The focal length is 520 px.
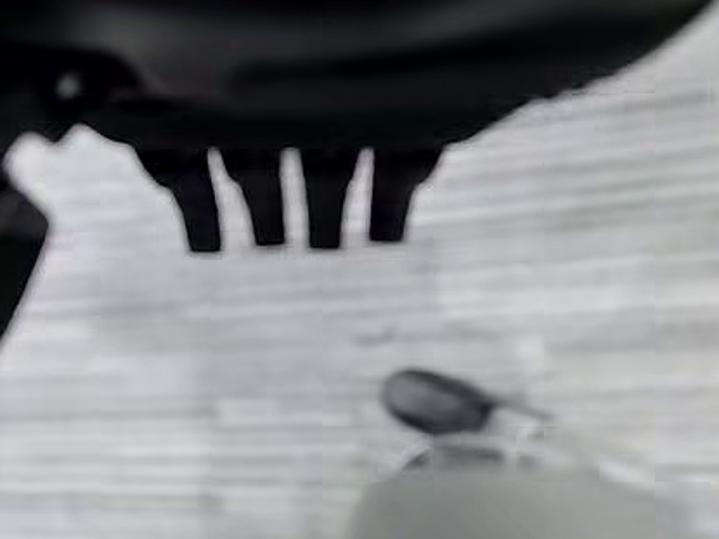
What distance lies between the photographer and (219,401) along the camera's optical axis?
2.142ft

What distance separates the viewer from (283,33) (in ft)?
0.165

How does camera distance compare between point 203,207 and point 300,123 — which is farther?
point 203,207

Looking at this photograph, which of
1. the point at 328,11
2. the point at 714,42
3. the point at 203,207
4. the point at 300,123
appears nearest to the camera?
the point at 328,11

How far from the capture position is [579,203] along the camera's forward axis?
0.572 meters

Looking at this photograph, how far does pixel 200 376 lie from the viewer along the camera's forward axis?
65.9cm

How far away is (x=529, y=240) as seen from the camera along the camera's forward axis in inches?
22.68

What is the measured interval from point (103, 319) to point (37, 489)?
0.853 feet

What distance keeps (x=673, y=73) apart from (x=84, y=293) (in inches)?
29.37

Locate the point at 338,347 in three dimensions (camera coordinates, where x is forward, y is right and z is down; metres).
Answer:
(0.615, -0.026, 0.091)

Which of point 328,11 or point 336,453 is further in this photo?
point 336,453

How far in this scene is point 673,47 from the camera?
558 millimetres

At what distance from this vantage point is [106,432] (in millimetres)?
687

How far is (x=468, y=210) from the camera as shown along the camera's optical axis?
58.4 cm

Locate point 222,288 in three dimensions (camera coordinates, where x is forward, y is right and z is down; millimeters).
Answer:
(647, -173, 24)

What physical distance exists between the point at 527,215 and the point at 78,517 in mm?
698

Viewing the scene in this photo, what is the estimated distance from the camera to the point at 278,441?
63.6 cm

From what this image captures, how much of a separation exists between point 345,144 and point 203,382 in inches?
24.91

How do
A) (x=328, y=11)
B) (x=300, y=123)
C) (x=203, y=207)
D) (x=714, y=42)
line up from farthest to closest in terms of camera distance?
1. (x=714, y=42)
2. (x=203, y=207)
3. (x=300, y=123)
4. (x=328, y=11)

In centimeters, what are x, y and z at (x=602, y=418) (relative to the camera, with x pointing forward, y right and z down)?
(58.0, 25.4, 15.7)

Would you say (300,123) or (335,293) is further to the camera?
(335,293)

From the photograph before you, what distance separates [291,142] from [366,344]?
541mm

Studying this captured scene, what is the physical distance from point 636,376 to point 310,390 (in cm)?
35.1
